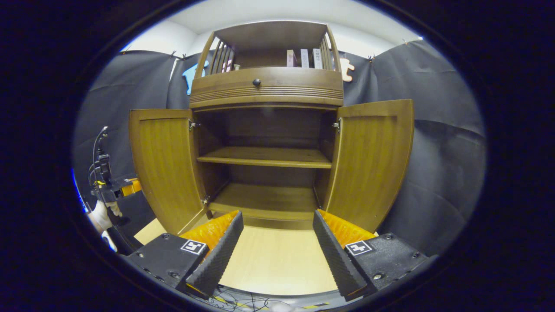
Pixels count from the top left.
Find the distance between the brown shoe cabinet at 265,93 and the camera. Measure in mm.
It's about 399 millimeters away.
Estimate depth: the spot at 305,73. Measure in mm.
Its depth is about 371 millimeters.
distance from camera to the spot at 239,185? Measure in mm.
It's about 861 millimeters away.
